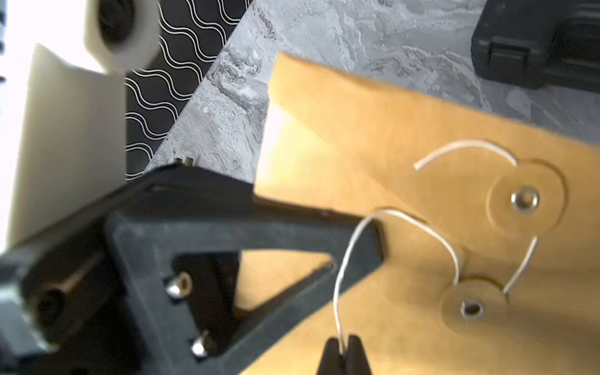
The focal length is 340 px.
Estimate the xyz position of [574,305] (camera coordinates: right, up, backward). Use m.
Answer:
(0.096, -0.038, -0.109)

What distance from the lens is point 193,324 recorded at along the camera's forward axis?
0.382 feet

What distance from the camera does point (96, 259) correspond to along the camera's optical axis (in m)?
0.10

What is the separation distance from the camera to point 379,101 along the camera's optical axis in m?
0.10

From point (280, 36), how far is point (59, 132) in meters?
0.48

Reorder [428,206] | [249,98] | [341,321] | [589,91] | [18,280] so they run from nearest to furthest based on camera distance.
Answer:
[18,280] → [428,206] → [341,321] → [589,91] → [249,98]

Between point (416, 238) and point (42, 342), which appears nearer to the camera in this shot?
point (42, 342)

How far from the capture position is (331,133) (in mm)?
105

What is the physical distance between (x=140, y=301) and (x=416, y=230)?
0.291 ft

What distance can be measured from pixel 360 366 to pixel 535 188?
72 millimetres

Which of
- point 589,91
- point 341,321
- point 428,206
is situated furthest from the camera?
point 589,91

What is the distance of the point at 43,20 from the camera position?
94 mm

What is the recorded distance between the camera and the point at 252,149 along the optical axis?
0.50 meters

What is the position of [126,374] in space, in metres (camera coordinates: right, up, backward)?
(-0.053, -0.054, -0.118)

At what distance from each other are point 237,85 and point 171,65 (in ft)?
0.51

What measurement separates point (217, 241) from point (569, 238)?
0.371ft

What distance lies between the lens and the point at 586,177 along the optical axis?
0.09 m

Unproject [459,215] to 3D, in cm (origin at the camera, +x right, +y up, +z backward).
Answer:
(5.2, -0.8, -10.5)

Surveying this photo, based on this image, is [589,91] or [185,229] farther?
[589,91]

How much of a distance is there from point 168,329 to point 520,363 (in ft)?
0.41

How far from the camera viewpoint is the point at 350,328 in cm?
13.1

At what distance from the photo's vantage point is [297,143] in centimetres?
10.8
